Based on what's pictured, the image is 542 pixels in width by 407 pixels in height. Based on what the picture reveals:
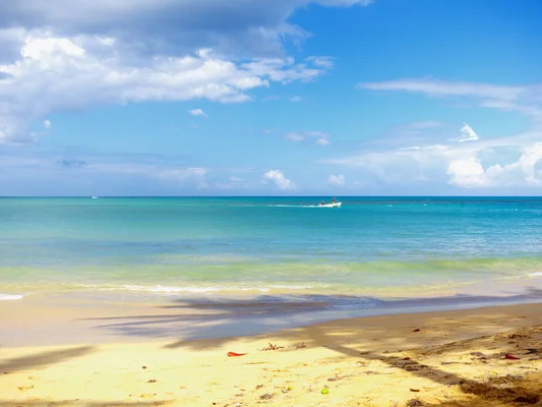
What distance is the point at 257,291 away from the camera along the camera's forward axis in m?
15.4

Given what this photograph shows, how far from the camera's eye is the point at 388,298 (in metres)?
14.5

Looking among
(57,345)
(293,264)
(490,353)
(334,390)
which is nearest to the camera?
(334,390)

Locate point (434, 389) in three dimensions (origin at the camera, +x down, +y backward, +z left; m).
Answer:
(2.01, -5.45, -1.77)

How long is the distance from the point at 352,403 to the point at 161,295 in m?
10.4

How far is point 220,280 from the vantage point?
1765 cm

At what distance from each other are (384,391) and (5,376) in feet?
17.1

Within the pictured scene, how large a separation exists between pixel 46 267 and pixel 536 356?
19.0 metres

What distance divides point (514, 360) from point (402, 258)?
1762 cm

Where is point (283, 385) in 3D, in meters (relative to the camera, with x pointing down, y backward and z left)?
(2.15, -5.97, -0.14)

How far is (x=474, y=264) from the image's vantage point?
876 inches

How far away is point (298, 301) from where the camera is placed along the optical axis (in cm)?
1391

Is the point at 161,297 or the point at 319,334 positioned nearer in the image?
the point at 319,334

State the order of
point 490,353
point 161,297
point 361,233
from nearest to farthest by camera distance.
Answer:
point 490,353, point 161,297, point 361,233

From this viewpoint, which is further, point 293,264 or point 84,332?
point 293,264

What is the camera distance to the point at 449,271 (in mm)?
20257

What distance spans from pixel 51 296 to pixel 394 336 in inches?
397

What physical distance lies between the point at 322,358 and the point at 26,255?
20882 millimetres

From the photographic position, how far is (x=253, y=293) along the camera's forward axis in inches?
595

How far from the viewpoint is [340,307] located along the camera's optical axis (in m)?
13.1

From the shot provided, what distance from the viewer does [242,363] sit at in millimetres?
7304

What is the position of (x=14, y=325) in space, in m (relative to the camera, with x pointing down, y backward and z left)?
(2.61, -10.81, 5.49)

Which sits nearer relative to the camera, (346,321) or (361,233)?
(346,321)
